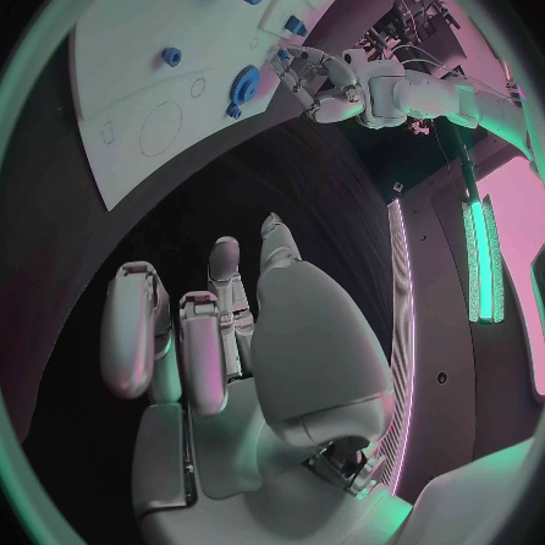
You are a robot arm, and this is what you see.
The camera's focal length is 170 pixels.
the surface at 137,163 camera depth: 15 centimeters
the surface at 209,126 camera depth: 23 centimeters
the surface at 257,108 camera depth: 32 centimeters
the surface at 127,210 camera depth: 18 centimeters
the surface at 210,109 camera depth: 20 centimeters
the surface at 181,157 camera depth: 23 centimeters
